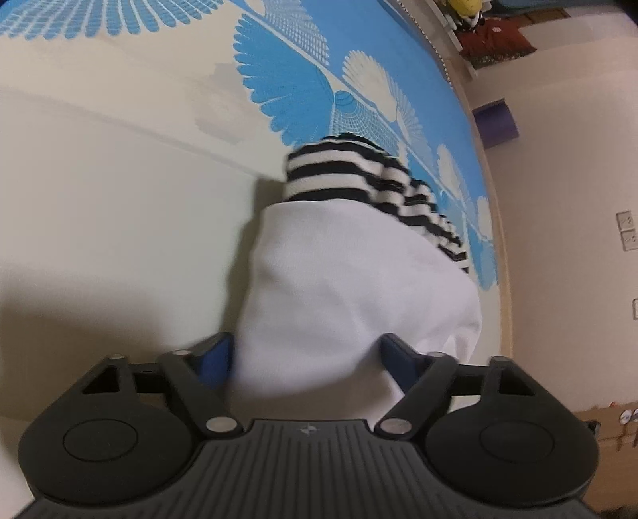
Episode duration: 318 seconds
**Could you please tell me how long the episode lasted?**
318 seconds

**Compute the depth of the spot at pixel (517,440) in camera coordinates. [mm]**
46

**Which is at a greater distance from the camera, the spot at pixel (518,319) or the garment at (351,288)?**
spot at pixel (518,319)

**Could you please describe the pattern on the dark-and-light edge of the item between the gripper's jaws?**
It has black and white stripes.

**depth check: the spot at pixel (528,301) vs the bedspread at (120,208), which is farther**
spot at pixel (528,301)

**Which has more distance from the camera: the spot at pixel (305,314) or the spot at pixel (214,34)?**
spot at pixel (214,34)

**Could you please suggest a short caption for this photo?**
Gripper reaching for folded fabric

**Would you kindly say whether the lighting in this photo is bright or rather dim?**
Rather dim

